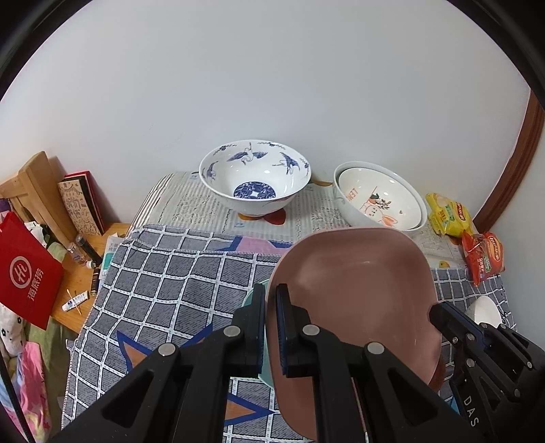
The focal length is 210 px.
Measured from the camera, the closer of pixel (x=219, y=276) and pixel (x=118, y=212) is pixel (x=219, y=276).
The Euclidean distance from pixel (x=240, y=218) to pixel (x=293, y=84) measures twenty-six centimetres.
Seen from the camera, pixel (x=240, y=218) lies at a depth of thirty-six centimetres.
